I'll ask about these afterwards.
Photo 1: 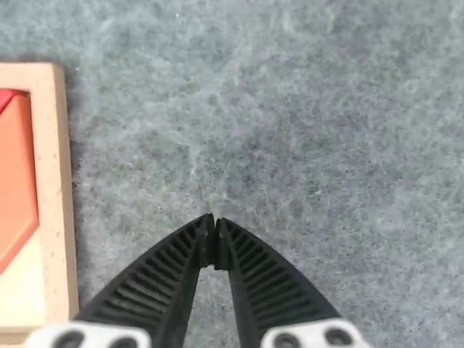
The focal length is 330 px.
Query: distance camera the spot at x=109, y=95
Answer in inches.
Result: 5.3
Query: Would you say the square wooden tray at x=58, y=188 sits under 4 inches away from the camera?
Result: no
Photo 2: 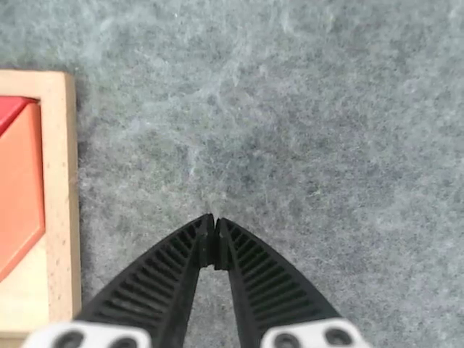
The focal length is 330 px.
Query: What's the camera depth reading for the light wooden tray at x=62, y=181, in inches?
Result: 5.0
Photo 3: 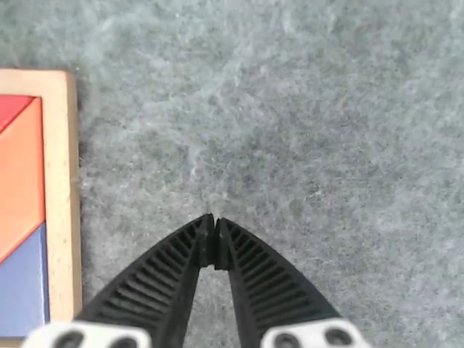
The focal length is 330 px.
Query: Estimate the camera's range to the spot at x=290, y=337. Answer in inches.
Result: 2.9
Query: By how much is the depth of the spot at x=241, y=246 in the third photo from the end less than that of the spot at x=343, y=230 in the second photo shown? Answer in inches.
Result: 1.2
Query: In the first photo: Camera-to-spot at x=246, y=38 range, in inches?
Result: 5.3
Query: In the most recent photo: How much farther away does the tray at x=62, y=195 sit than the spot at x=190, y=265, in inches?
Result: 1.0
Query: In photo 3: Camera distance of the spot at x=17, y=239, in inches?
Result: 5.2
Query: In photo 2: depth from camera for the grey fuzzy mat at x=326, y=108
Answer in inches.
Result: 5.4
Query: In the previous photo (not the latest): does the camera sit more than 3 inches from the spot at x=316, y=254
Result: yes
